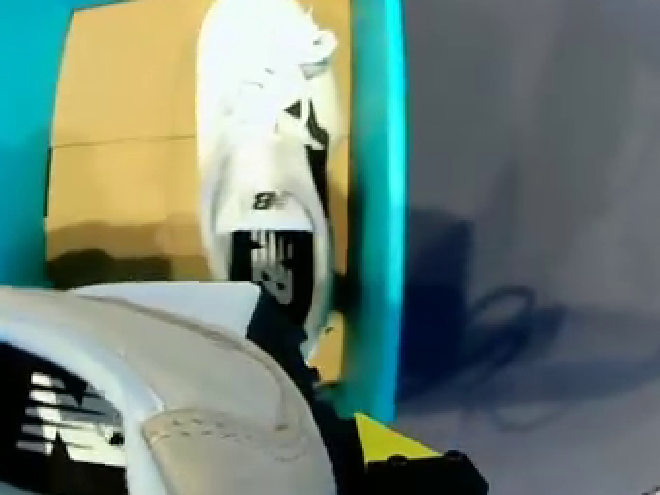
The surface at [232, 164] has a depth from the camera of 0.230 m.
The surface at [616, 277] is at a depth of 0.367 m.
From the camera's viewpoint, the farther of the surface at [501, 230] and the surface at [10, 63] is the surface at [501, 230].
